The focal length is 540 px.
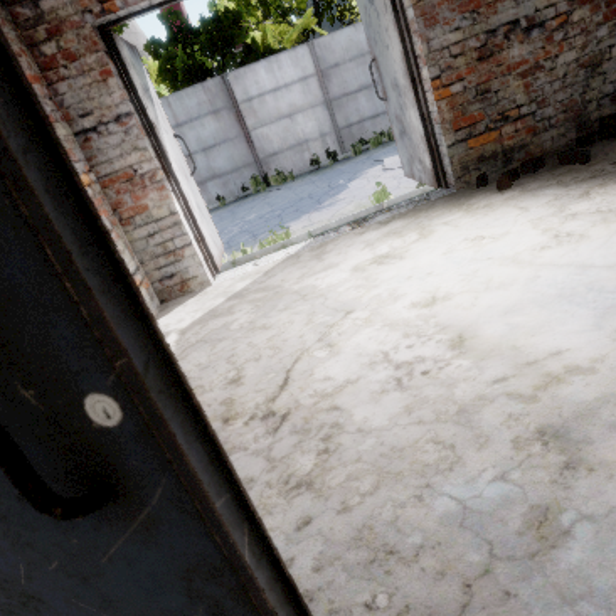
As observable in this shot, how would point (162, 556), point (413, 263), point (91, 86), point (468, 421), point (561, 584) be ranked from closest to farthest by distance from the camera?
point (162, 556) < point (561, 584) < point (468, 421) < point (413, 263) < point (91, 86)

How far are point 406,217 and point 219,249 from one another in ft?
7.06

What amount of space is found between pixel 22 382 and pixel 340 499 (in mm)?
1362

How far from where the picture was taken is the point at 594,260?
108 inches

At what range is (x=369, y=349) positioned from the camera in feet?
9.00

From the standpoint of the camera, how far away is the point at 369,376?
2.50m

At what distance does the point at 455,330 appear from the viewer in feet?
8.53

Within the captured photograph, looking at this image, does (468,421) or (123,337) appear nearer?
(123,337)

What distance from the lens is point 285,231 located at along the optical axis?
11699mm

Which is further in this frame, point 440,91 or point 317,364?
point 440,91

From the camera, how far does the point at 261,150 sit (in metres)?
18.7

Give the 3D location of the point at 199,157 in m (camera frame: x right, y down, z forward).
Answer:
(-3.62, -5.02, 18.65)

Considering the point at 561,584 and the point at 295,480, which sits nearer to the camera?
the point at 561,584

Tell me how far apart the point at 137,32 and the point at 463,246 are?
302 ft

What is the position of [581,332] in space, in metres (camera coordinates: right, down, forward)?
(1.15, 0.11, 2.20)

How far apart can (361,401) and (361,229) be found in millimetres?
2815

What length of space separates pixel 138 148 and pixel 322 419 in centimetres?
321

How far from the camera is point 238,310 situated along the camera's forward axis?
4062 mm

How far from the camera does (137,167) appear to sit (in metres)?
4.60

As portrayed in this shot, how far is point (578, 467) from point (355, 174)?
1417cm

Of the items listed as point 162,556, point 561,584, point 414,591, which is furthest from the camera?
point 414,591

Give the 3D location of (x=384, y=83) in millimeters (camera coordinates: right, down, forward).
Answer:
(816, -2341, 5770)

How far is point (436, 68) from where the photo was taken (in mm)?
4602
